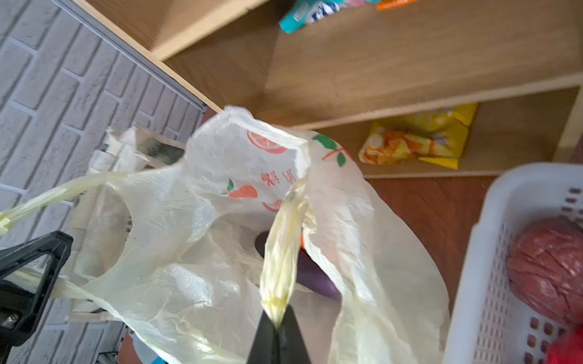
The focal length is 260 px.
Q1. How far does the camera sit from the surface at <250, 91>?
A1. 35.0 centimeters

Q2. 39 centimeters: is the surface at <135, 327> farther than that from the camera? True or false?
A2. false

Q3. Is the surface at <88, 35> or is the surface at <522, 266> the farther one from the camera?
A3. the surface at <88, 35>

